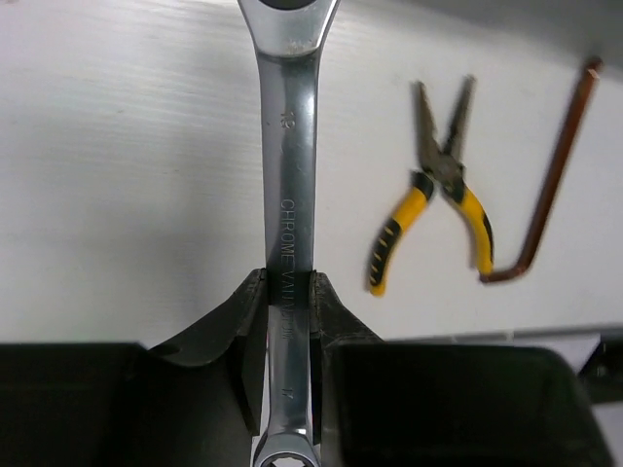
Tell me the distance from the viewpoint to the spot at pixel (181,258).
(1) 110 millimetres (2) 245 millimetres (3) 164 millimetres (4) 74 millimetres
2
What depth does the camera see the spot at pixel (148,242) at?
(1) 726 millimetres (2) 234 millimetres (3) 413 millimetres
2
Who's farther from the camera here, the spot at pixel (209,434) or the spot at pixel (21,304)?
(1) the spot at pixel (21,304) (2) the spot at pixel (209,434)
1
